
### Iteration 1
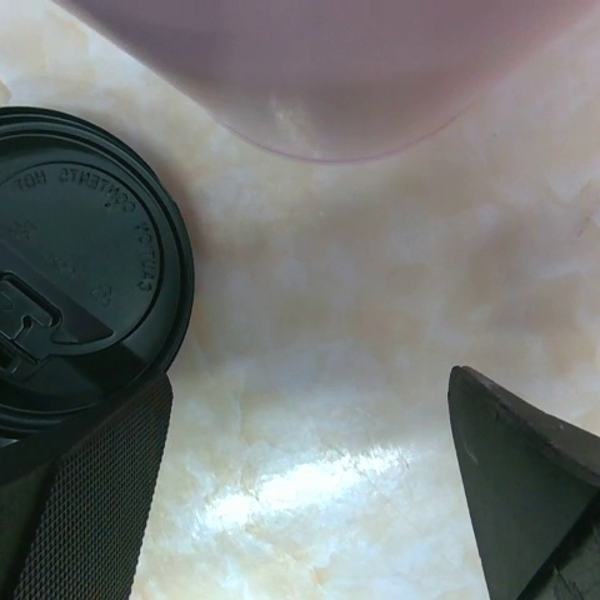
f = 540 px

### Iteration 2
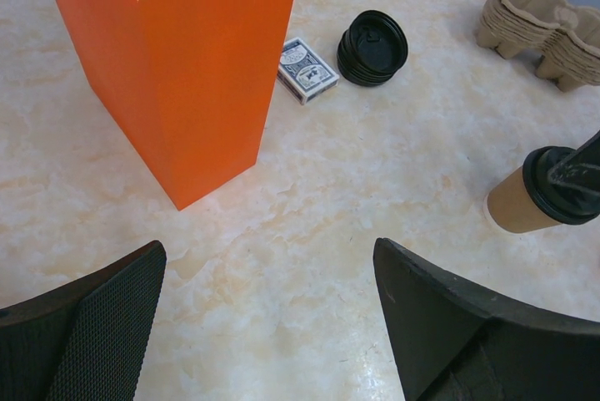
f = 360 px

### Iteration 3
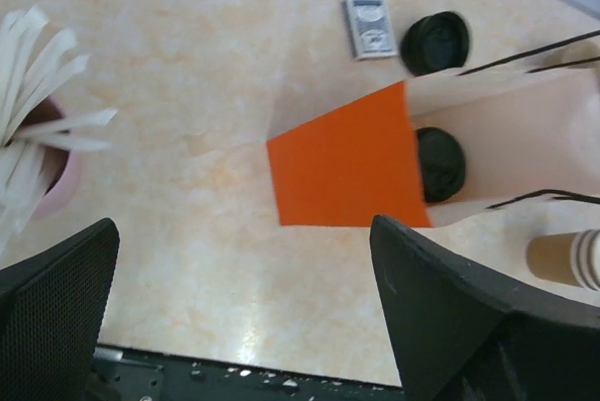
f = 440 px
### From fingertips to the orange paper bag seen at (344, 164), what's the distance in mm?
268

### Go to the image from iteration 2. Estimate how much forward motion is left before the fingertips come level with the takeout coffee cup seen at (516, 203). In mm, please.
184

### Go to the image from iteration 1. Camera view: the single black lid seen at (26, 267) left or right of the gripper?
left

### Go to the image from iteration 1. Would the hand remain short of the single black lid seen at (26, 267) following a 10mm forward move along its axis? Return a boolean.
true

